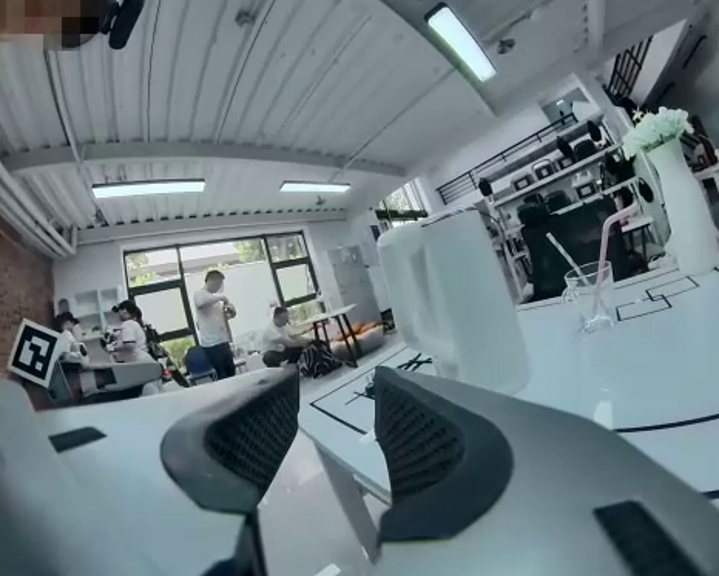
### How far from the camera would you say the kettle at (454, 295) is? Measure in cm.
Around 27.4 cm.

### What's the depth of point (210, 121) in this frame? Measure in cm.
164.1 cm.

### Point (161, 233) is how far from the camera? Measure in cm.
300.0 cm or so.

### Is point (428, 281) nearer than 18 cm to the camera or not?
No.

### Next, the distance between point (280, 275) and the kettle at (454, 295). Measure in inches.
176.5 in or so.

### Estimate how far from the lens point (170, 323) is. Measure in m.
3.273 m.

